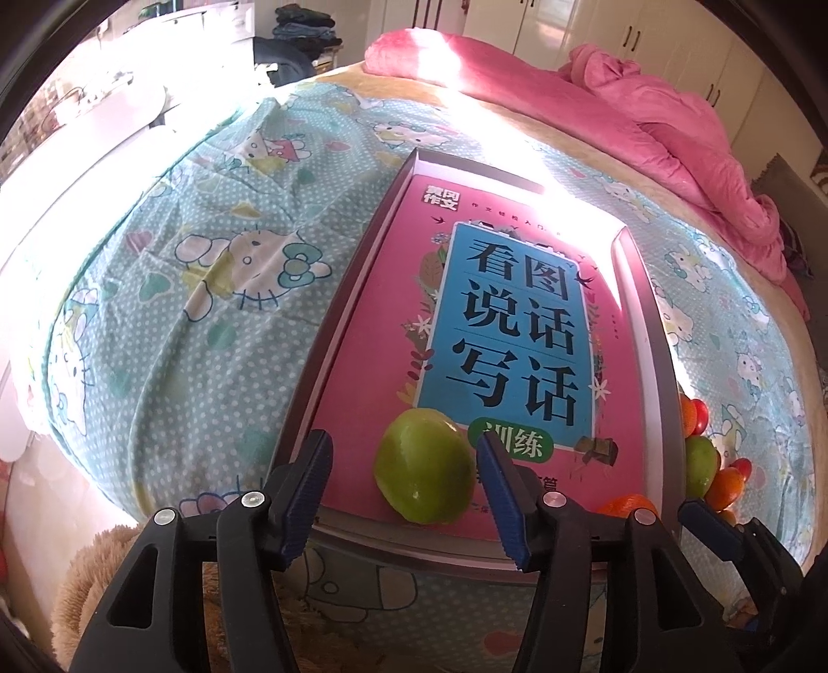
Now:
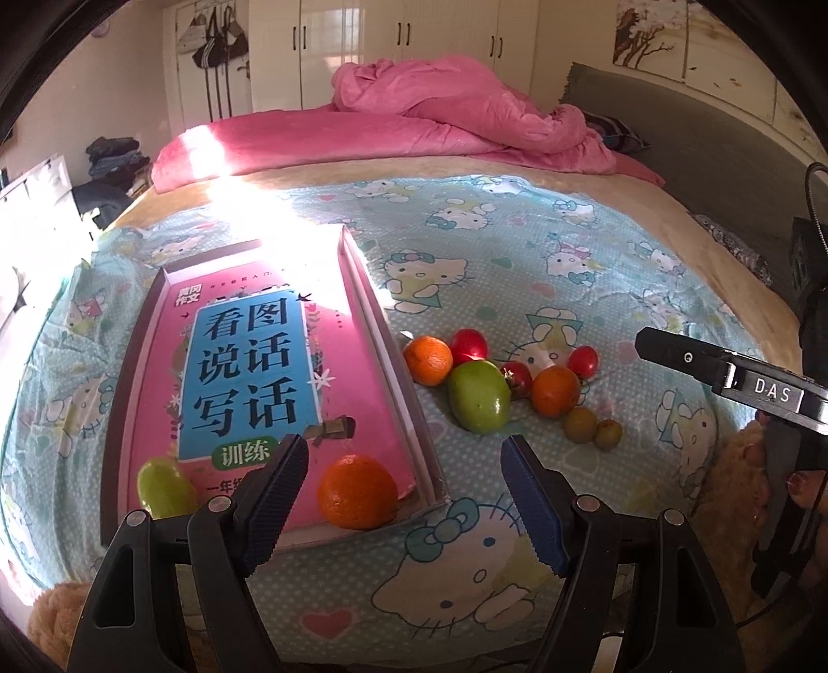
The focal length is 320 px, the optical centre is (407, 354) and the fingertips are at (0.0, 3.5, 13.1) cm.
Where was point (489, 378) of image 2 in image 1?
[712, 461]
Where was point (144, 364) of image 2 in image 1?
[375, 251]
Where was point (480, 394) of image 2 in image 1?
[704, 471]
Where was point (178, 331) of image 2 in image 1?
[429, 235]
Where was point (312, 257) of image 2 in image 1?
[586, 238]
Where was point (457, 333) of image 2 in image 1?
[696, 401]
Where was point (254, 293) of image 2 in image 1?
[529, 242]
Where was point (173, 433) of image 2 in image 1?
[413, 369]
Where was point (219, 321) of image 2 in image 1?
[488, 253]
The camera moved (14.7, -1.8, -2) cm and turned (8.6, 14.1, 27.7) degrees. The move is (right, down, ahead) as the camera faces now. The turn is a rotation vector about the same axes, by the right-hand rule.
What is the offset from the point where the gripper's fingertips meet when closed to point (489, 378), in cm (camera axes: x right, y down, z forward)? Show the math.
Match in image 1: (712, 461)
Lens distortion: too large to triangulate
Estimated depth ≈ 21.2 cm
Right of the camera ≈ 5.6 cm
Down from the camera ≈ 1.6 cm
Offset = (right, down, depth) − fingertips = (5.6, 1.6, 21.2) − (0.0, 3.5, 13.1) = (5.6, -1.9, 8.1) cm
Would the fingertips close on that exact spot? no
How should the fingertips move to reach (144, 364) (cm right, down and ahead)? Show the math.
Match in image 1: (375, 251)
Lens distortion: too large to triangulate
Estimated depth ≈ 22.0 cm
Right of the camera ≈ -24.1 cm
Down from the camera ≈ 0.9 cm
Offset = (right, down, depth) − fingertips = (-24.1, 0.9, 22.0) − (0.0, 3.5, 13.1) = (-24.1, -2.6, 8.9) cm
Would the fingertips close on that exact spot? no
